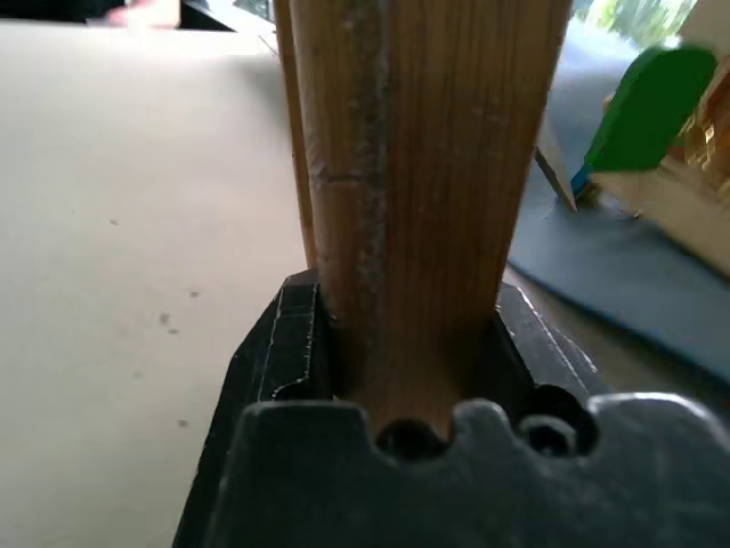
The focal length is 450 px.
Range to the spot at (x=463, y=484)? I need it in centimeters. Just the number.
5.1
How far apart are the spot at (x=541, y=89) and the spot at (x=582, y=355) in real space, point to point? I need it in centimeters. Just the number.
4.0
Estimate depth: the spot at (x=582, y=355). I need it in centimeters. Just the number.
6.8
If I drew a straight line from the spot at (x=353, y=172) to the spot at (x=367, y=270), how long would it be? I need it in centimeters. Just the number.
1.5
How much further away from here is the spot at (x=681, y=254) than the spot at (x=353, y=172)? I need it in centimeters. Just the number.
18.2
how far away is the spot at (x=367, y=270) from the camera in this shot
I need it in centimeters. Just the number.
6.8
